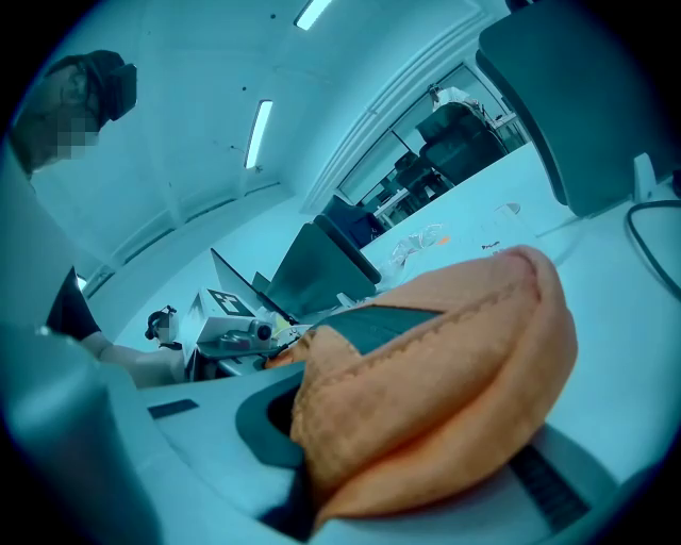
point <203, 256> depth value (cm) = 227
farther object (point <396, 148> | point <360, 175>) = point <360, 175>
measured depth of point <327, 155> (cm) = 269
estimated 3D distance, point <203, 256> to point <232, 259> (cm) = 52
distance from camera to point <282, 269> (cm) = 56
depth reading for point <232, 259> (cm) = 250
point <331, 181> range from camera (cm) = 307
